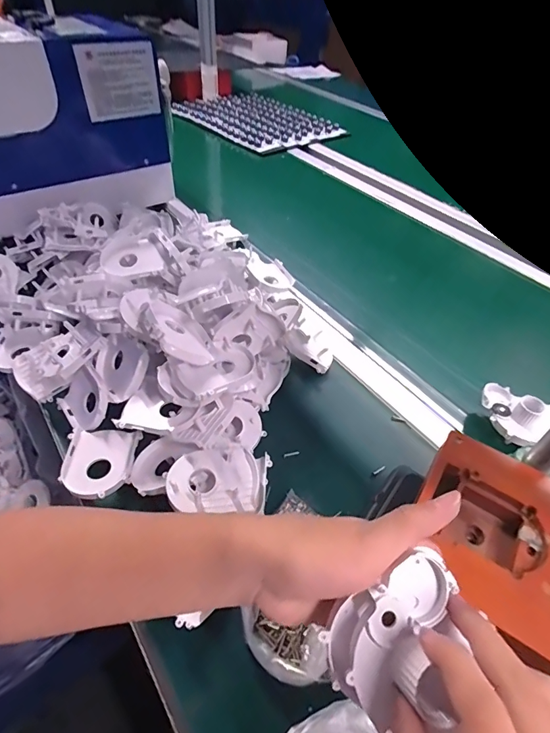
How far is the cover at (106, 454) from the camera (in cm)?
41.7
